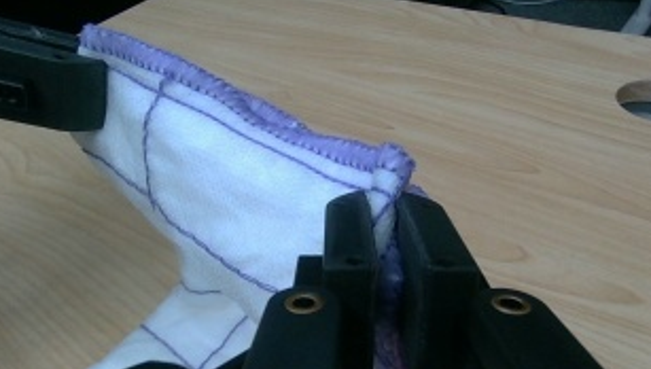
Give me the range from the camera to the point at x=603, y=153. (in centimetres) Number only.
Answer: 27.1
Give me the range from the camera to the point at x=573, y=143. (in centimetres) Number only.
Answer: 28.2
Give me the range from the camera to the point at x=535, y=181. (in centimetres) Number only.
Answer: 26.2
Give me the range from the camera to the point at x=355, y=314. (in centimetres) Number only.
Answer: 7.3
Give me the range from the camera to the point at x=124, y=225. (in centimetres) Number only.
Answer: 28.6
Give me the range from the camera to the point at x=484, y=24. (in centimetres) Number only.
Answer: 41.2
